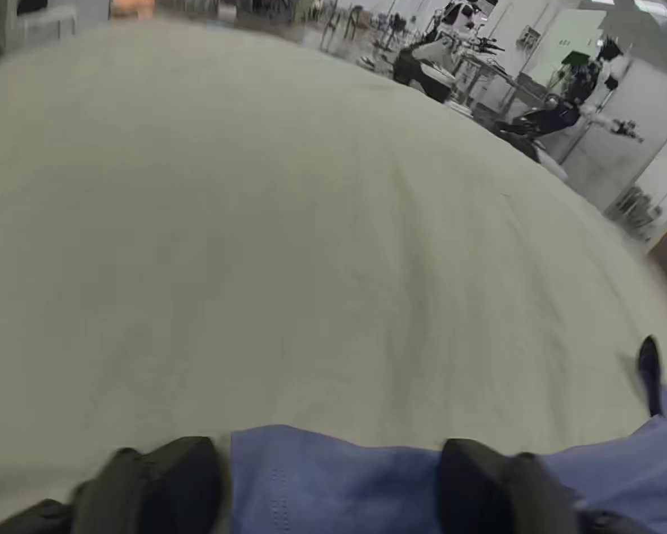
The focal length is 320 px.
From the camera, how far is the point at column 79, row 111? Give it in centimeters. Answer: About 16.3 cm
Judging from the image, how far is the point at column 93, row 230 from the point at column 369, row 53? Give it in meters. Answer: About 4.161 m
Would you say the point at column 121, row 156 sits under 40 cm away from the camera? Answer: Yes
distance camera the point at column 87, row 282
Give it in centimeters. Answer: About 9.5 cm
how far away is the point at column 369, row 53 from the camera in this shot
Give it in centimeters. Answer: About 334.3 cm
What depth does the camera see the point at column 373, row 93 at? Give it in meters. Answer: About 0.373 m
